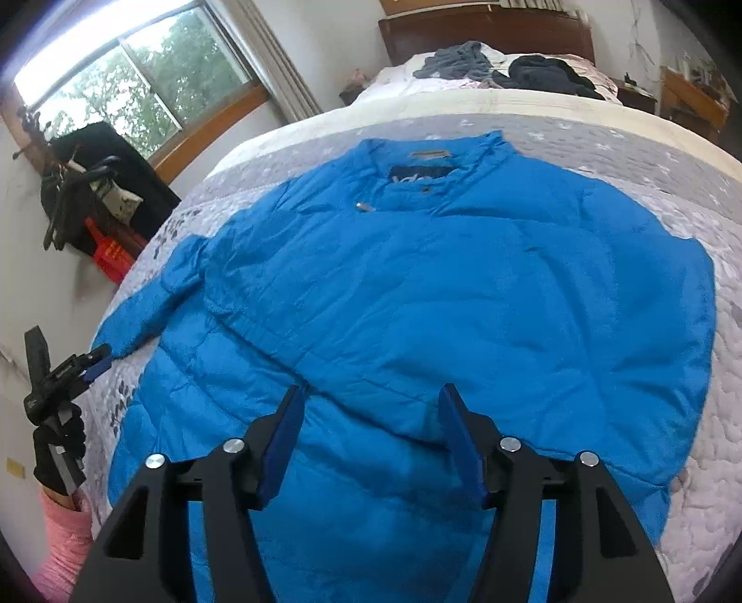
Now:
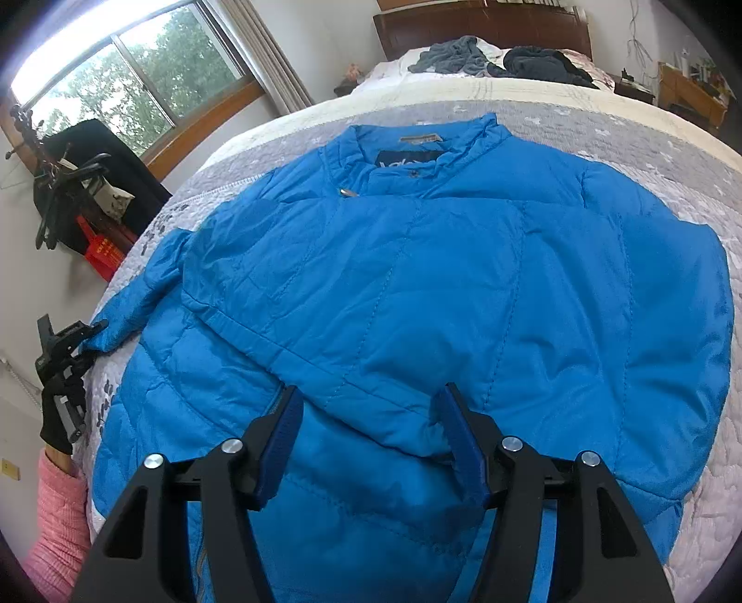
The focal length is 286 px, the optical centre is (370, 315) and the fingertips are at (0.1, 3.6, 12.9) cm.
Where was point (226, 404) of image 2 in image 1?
[254, 403]
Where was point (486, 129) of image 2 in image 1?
[493, 147]
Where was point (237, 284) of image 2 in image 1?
[260, 291]
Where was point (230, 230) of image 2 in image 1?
[251, 240]
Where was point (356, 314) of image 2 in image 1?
[372, 321]
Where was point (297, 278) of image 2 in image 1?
[317, 287]
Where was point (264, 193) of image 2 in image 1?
[281, 203]
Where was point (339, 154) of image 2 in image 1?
[353, 167]
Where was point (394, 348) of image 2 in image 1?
[404, 349]
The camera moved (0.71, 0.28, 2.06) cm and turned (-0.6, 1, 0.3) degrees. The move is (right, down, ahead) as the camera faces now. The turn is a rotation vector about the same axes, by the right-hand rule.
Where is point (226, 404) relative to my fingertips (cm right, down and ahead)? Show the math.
Same point in image 1: (254, 403)
Lens distortion: too large to triangulate
Depth by eye ~ 15.5 cm
Right of the camera ~ -9.0 cm
Down from the camera ~ 5.6 cm
From the fingertips = (right, down, depth) - fingertips = (-9.0, 5.6, 15.5) - (0.1, 3.6, 12.9) = (-9.1, 2.0, 2.6) cm
Between the fingers? no
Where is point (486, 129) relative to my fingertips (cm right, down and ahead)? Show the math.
Same point in image 1: (493, 147)
Lens distortion: too large to triangulate
Depth by eye ~ 19.5 cm
Right of the camera ~ 10.1 cm
Down from the camera ~ -16.3 cm
From the fingertips = (right, down, depth) - fingertips = (10.1, -16.3, 19.5) - (0.1, 3.6, 12.9) = (10.0, -19.9, 6.6) cm
Between the fingers? no
